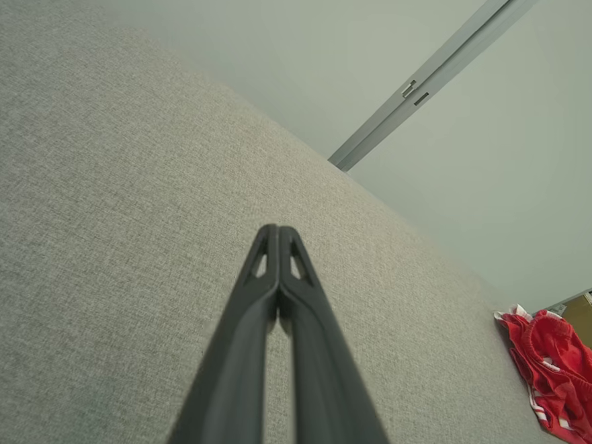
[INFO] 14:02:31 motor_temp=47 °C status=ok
- Would you say point 355,219 sits under 52 cm away from the camera? (Y/N)
- Y
- Is point 374,314 nearer the camera than point 550,201, or is it the reverse?
- Point 374,314
- Estimate the distance from the camera to the garment at 566,381.
- 38.8 cm
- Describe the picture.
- A dark two-fingered gripper is held over a grey textured fabric surface, with a bunched red and white cloth item at the right edge and a pale panel with a metal strip behind.
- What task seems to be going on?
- Possibly handling or folding clothes
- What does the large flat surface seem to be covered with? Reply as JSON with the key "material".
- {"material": "woven fabric"}
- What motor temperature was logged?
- The logged motor temperature was 47 °C.
